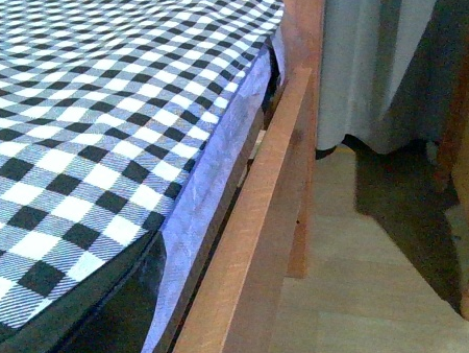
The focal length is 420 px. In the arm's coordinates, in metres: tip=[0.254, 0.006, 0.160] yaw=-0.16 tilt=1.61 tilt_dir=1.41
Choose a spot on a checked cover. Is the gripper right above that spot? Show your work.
Checked cover: pixel (85, 113)
Spot straight below the gripper: below the picture
Offset right in the picture ≈ -0.108 m
Offset up in the picture ≈ 0.107 m
Picture right, in the arm's axes = (cos(yaw), sin(yaw)) = (cos(-0.16), sin(-0.16)) = (0.987, -0.159)
Picture up, in the arm's axes = (-sin(yaw), cos(yaw)) = (0.159, 0.987)
Move = offset right * picture right + offset up * picture up = -0.108 * (0.987, -0.159) + 0.107 * (0.159, 0.987) = (-0.090, 0.123) m
Target = tip + move = (0.254, 0.006) + (-0.090, 0.123) = (0.164, 0.129) m
Length of the move = sqrt((-0.090)^2 + 0.123^2) = 0.152 m
Lined up (within 0.02 m)? 0.152 >= 0.02, so no
